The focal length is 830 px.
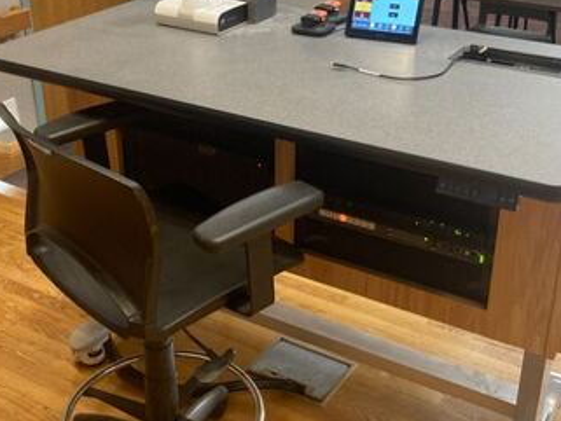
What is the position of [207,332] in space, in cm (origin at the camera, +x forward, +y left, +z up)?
(247, 22, -36)

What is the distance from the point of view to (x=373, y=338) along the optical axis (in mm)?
2177

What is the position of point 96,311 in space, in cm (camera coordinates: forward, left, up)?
(152, 33, -18)

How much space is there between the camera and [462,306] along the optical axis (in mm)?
1813

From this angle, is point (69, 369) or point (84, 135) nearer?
point (84, 135)

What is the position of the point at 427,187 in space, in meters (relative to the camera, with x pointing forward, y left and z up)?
(1.78, -0.32, 0.05)

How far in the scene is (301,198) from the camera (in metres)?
1.49

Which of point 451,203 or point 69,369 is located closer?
point 451,203

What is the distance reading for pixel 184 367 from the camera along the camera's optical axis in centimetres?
230

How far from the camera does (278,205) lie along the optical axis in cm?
147

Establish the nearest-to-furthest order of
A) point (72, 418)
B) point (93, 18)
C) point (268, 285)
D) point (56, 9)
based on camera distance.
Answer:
point (268, 285)
point (72, 418)
point (93, 18)
point (56, 9)

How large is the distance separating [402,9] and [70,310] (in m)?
1.33

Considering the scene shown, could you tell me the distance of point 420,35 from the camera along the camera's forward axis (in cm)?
214

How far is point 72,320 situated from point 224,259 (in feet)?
3.20

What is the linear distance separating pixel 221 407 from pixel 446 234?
749 mm

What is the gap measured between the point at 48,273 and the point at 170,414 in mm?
418

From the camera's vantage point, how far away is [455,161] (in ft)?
4.83

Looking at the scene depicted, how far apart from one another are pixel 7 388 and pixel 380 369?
983mm

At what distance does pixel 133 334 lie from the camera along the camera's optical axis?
1470 millimetres

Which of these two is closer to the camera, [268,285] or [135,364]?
[268,285]

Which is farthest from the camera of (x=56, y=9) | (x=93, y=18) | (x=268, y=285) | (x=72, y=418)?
(x=56, y=9)

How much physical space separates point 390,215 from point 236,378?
0.68m

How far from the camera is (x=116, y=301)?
1.49m
